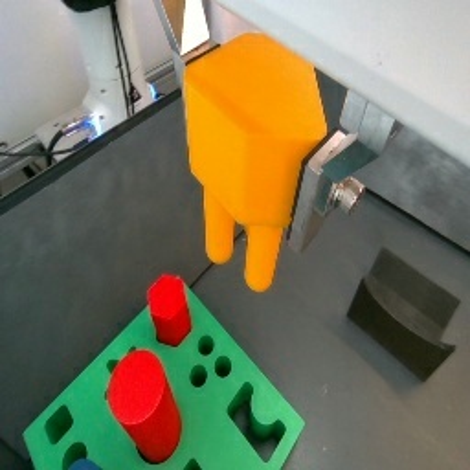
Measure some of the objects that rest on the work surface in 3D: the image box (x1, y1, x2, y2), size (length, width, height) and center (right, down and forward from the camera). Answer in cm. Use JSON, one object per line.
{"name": "black curved block", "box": [347, 250, 459, 380], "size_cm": [11.8, 10.9, 6.4], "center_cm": [25.2, 7.6, 42.6]}

